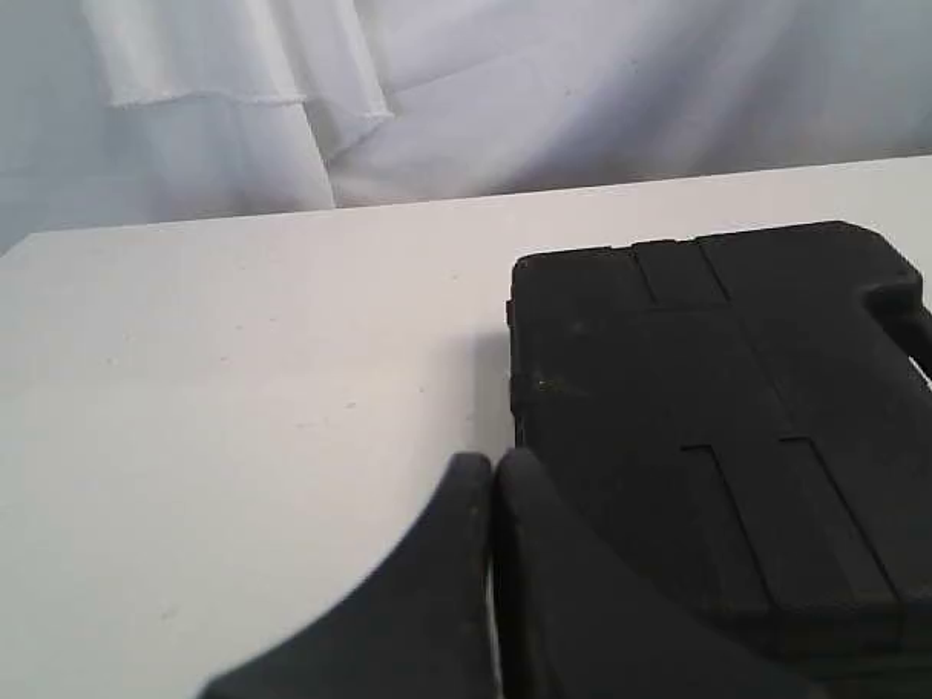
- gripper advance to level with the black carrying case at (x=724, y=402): 18.9 cm.
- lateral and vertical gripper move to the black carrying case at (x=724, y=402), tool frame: Right 9.8 cm and down 6.8 cm.
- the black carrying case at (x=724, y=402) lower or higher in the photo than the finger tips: Higher.
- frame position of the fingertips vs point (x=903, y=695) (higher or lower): Higher.
